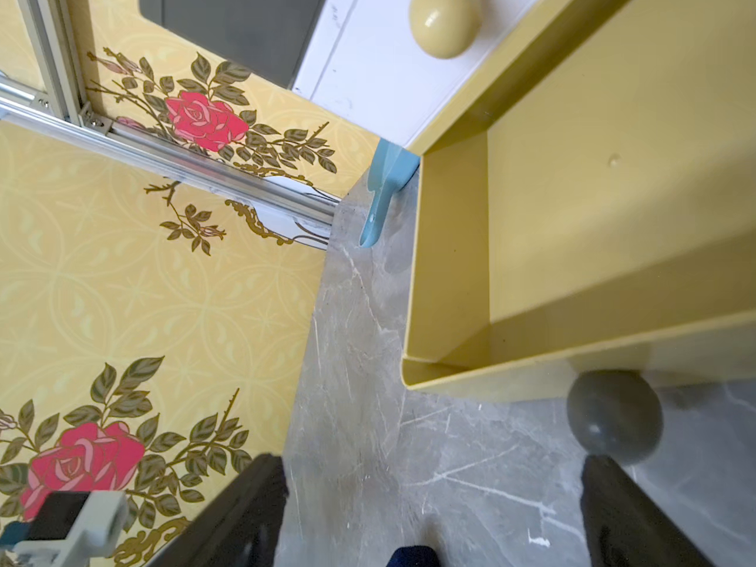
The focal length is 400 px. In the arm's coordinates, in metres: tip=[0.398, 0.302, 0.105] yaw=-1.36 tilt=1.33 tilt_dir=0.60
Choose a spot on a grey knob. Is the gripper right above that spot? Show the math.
Grey knob: pixel (615, 418)
Where the gripper would land: (668, 510)
Offset right in the image ≈ 0.014 m, after correcting for the viewing angle (in raw pixels, the point is left of the landing spot)
Offset up in the image ≈ 0.019 m
Image right, in the arm's axes = (cos(yaw), sin(yaw)) = (cos(-1.36), sin(-1.36)) = (0.209, -0.978)
Image up, in the arm's axes = (-sin(yaw), cos(yaw)) = (0.978, 0.209)
Move = offset right × image right + offset up × image up = 0.014 × (0.209, -0.978) + 0.019 × (0.978, 0.209) = (0.022, -0.010) m
Target = tip + move = (0.398, 0.302) + (0.022, -0.010) = (0.420, 0.292) m
Length of the move = √(0.022² + (-0.010)²) = 0.024 m
Lined up (within 0.02 m)? 0.024 ≥ 0.02, so no
